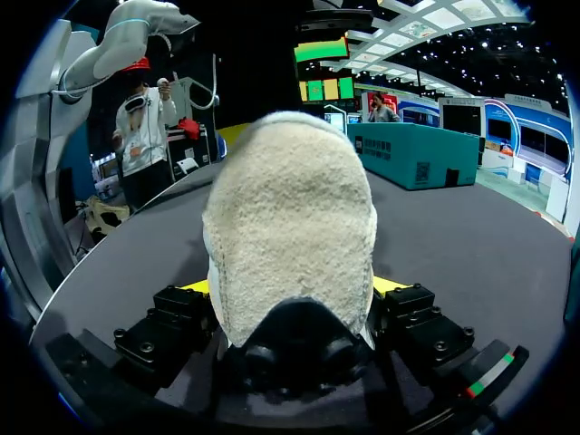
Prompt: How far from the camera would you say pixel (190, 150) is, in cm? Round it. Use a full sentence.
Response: As far as I can tell, pixel (190, 150) is 205cm from the camera.

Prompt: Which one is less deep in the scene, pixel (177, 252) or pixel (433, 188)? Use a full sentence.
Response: Of the two, pixel (177, 252) and pixel (433, 188), the one nearest the camera is pixel (177, 252).

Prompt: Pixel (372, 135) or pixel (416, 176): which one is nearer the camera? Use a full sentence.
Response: From the camera's viewpoint, the closer of pixel (372, 135) and pixel (416, 176) is pixel (416, 176).

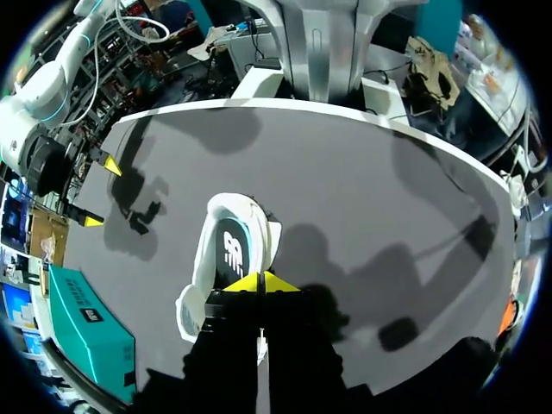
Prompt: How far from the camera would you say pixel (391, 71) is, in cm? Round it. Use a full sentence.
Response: As far as I can tell, pixel (391, 71) is 60cm from the camera.

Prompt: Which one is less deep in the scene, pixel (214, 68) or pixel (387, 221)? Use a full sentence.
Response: Of the two, pixel (214, 68) and pixel (387, 221), the one nearest the camera is pixel (387, 221).

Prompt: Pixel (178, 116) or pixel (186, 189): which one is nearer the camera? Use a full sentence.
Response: From the camera's viewpoint, the closer of pixel (178, 116) and pixel (186, 189) is pixel (186, 189).

